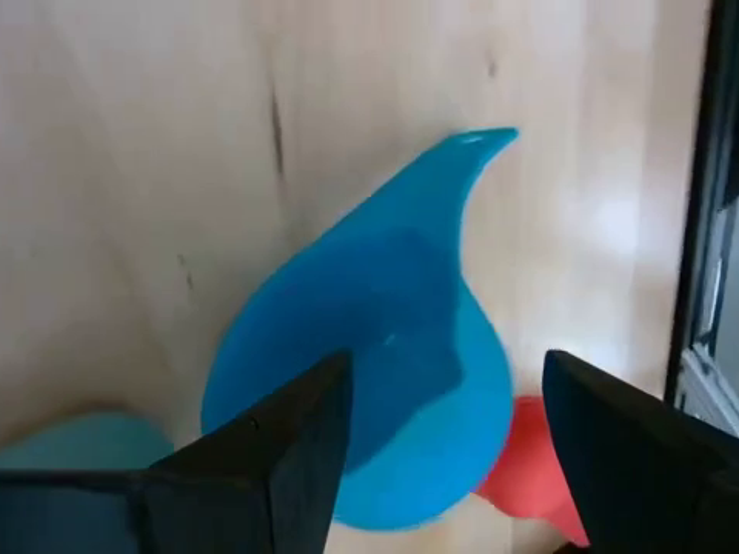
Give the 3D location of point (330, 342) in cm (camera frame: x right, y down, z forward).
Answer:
(-1.0, 1.7, 13.3)

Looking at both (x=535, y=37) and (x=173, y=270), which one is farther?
(x=535, y=37)

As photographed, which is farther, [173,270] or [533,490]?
[533,490]

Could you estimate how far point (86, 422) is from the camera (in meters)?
0.153

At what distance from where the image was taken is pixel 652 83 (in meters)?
0.235

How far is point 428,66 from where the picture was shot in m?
0.177

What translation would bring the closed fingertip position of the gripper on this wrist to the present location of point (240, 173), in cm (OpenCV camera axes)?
(-5.7, -5.2, 4.9)

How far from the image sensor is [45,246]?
0.458 ft

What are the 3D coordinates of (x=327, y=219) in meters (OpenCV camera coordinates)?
(-0.015, -0.020, 0.176)

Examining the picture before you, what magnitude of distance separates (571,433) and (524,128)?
5.94 inches

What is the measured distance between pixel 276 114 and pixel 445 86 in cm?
6.5

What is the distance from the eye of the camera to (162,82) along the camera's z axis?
0.141m

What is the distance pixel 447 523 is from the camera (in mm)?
257

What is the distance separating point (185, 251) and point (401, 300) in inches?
2.80

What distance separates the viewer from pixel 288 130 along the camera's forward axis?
0.527 ft

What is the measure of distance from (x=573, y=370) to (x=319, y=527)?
2.07 inches

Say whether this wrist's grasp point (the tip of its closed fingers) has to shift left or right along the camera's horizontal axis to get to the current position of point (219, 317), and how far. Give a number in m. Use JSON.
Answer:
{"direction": "left", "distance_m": 0.066}

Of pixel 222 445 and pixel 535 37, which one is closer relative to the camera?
pixel 222 445

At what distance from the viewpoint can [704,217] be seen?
28.4 cm

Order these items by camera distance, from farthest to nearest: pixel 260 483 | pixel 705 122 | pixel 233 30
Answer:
pixel 705 122 > pixel 233 30 > pixel 260 483

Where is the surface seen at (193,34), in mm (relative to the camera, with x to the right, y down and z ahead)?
(-49, -67, 141)

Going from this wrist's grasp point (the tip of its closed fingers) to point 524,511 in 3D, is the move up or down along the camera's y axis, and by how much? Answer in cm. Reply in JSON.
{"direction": "down", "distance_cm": 9.8}

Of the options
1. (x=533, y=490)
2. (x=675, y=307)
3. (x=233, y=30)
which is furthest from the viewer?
(x=675, y=307)

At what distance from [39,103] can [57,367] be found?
7.3cm

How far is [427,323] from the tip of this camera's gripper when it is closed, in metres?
0.020

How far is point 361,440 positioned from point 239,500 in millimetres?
71

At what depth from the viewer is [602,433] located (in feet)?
0.254
